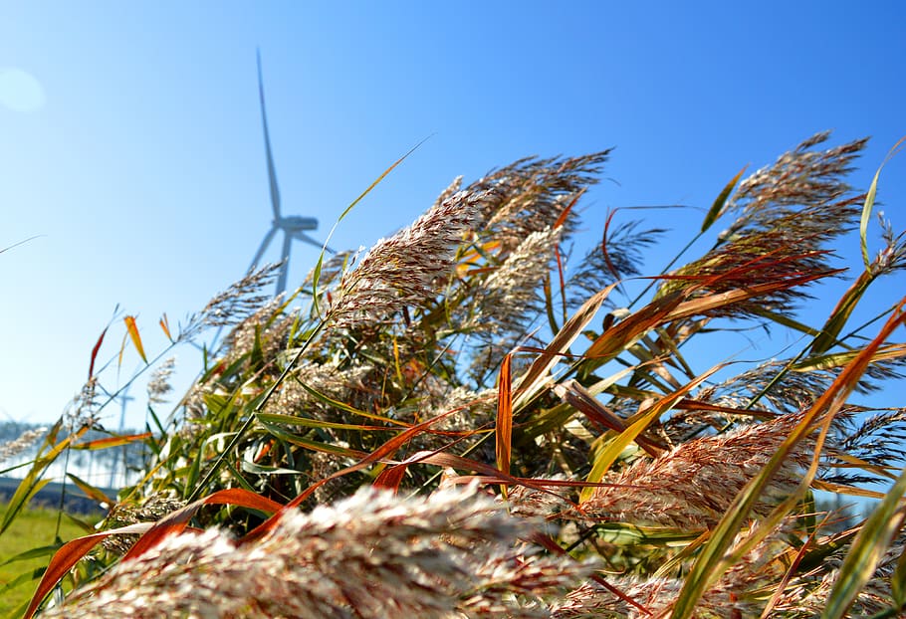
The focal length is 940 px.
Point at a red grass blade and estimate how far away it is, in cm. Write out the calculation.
Location: (190, 512)
Edge pixels: (122, 557), (276, 502)
Size in the image = sqrt((276 - 122)**2 + (557 - 502)**2) = 164 px
True size ~ 14.5 cm
Distance = focal length * true size / size in the image = 940 * 14.5 / 164 = 83.1 cm
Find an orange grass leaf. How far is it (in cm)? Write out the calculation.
Location: (505, 416)
Edge pixels: (504, 495), (507, 353)
Size in the image = sqrt((507 - 504)**2 + (495 - 353)**2) = 142 px
True size ~ 15.3 cm
Distance = focal length * true size / size in the image = 940 * 15.3 / 142 = 101.3 cm
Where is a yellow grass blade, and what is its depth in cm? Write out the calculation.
Location: (634, 432)
Edge pixels: (578, 498), (721, 365)
Size in the image = sqrt((721 - 578)**2 + (498 - 365)**2) = 195 px
True size ~ 21.4 cm
Distance = focal length * true size / size in the image = 940 * 21.4 / 195 = 103.2 cm
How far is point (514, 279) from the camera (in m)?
1.667
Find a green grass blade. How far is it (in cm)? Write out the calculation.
Location: (343, 215)
Edge pixels: (312, 301), (429, 135)
Size in the image = sqrt((429 - 312)**2 + (301 - 135)**2) = 203 px
True size ~ 25.2 cm
Distance = focal length * true size / size in the image = 940 * 25.2 / 203 = 116.7 cm
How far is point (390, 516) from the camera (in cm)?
58.0
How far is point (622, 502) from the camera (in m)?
0.972
